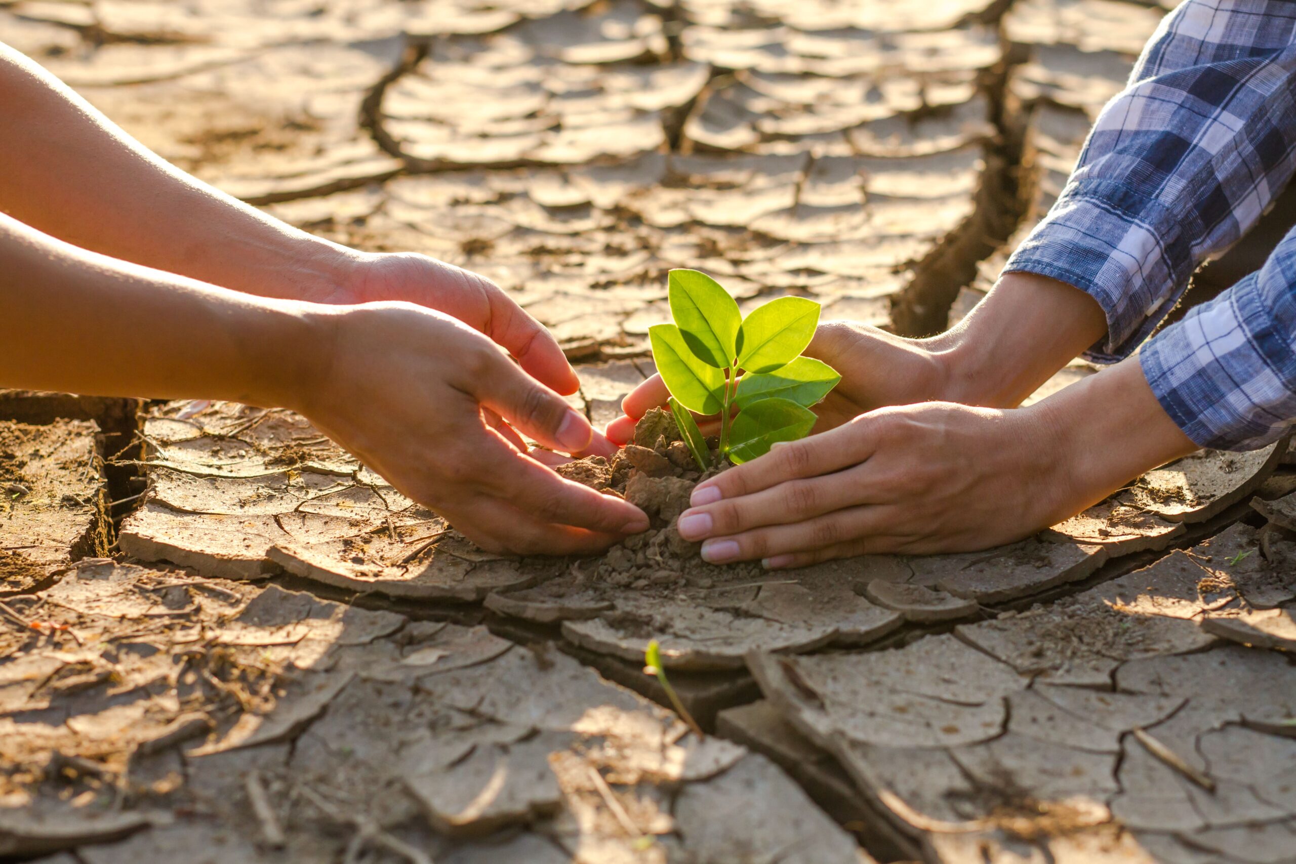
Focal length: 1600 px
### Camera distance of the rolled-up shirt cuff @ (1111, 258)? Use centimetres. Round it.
78

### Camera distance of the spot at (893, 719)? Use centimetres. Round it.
61

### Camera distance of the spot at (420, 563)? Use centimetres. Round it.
71

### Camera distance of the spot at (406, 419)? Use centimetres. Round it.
65

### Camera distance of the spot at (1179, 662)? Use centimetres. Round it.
65

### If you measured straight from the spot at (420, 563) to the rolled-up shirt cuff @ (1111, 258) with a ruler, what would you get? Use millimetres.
362

